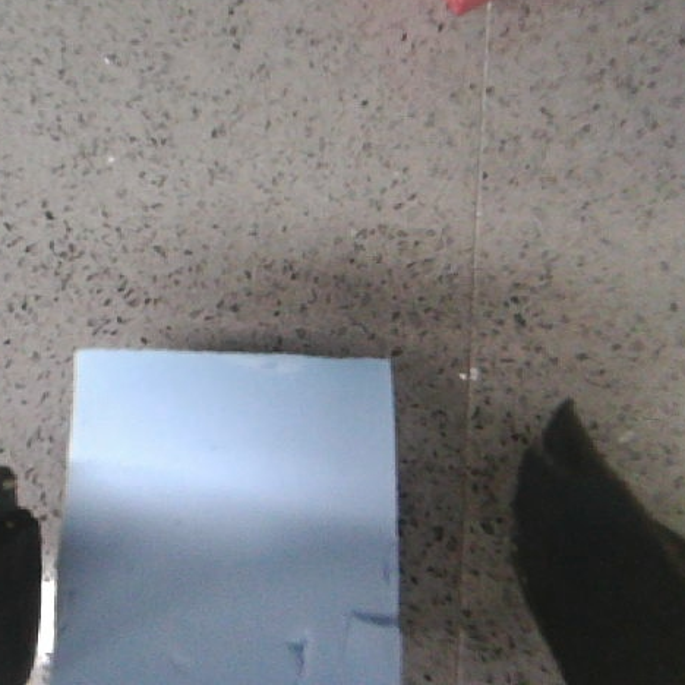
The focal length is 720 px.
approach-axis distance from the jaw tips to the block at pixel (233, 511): 0.010 meters
